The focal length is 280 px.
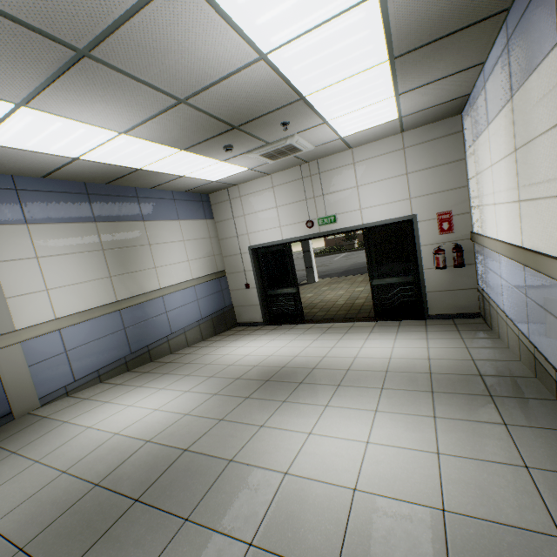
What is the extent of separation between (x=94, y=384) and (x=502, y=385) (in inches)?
225

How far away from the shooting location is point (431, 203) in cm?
558

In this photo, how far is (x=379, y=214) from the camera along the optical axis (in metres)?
6.03

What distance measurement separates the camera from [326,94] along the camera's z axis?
3.39 m

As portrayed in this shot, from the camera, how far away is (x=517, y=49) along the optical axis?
247cm

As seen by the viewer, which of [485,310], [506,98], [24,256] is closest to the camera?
[506,98]

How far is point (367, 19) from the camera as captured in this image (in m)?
2.27

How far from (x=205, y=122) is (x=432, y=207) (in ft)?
14.9

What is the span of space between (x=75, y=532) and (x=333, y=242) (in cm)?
3794

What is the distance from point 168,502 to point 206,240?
625cm

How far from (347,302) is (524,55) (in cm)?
676

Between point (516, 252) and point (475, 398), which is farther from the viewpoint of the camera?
point (516, 252)

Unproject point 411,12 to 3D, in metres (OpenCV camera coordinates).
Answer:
(1.09, -2.19, 2.29)

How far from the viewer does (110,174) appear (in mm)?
4711

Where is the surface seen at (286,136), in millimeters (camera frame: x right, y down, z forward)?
(134, -2305, 4512)

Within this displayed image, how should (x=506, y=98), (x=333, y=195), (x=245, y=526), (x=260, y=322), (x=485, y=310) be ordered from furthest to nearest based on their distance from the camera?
(x=260, y=322) > (x=333, y=195) > (x=485, y=310) > (x=506, y=98) > (x=245, y=526)

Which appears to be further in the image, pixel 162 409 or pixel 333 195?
pixel 333 195

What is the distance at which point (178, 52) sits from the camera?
2238 mm

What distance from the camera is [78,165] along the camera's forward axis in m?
4.10

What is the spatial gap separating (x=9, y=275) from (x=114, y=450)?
2975mm

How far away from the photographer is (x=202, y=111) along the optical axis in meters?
3.26

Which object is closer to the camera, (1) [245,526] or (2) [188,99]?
(1) [245,526]

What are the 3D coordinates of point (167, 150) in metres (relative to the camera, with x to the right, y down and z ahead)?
(-1.65, -1.91, 4.15)
